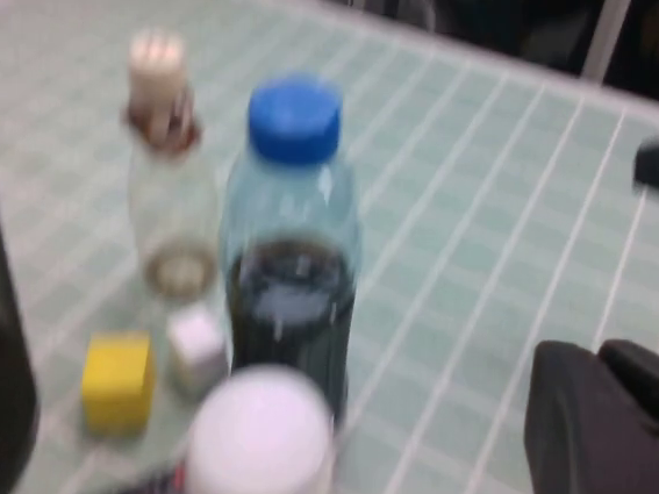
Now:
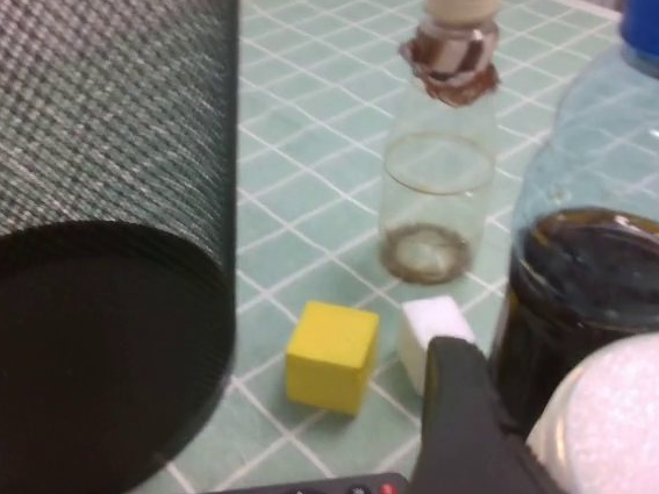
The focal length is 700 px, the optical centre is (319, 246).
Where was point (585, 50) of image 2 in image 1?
[285, 49]
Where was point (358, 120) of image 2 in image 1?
[102, 149]
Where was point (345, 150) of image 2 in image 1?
[96, 182]
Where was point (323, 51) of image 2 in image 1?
[54, 83]
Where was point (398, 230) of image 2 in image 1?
[154, 256]
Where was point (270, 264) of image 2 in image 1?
[49, 306]
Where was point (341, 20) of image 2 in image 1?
[64, 46]
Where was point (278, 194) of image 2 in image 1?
[42, 238]
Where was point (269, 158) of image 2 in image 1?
[25, 204]
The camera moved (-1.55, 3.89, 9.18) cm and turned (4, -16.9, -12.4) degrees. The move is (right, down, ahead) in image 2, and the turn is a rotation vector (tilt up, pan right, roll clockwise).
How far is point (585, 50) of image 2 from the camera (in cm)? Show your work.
Match in image 1: (285, 49)
Lens distortion: small
Corrected for the turn = (285, 49) rotated by (-4, 16.9, 12.4) degrees = (532, 114)
Parallax in y = 114 - 50 = 64 px
Pixels from centre = 114 - 246 = -132 px
Depth = (focal length * move down - pixels from centre * move ahead) / parallax = (700 * 3.89 - (-132) * 9.18) / 64 = (2723 - (-1211.76)) / 64 = 3934.76 / 64 = 61.5 cm
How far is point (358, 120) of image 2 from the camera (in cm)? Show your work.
Match in image 1: (102, 149)
Lens distortion: small
Corrected for the turn = (102, 149) rotated by (-4, 16.9, 12.4) degrees = (334, 181)
Parallax in y = 181 - 120 = 61 px
Pixels from centre = 181 - 246 = -65 px
Depth = (focal length * move down - pixels from centre * move ahead) / parallax = (700 * 3.89 - (-65) * 9.18) / 61 = (2723 - (-596.7)) / 61 = 3319.7 / 61 = 54.4 cm
